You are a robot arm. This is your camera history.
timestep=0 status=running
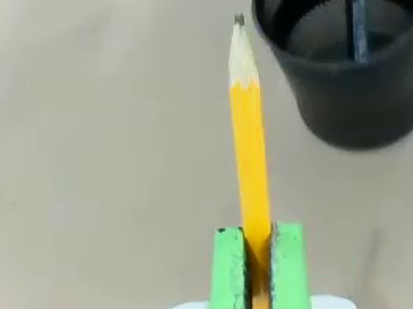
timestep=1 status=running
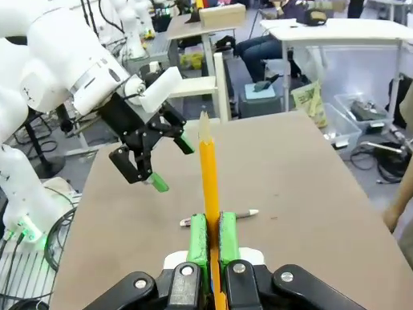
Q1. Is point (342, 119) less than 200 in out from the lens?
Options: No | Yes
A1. Yes

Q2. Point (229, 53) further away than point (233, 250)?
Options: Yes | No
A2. Yes

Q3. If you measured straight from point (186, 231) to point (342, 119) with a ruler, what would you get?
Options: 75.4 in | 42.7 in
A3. 75.4 in

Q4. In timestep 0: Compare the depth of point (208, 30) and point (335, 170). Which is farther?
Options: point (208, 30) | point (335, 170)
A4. point (208, 30)

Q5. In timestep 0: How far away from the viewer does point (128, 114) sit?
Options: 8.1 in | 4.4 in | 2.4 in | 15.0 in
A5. 15.0 in

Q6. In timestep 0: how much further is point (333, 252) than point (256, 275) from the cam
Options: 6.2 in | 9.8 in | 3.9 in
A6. 6.2 in

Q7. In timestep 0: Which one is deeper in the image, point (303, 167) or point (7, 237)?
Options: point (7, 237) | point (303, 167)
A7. point (7, 237)

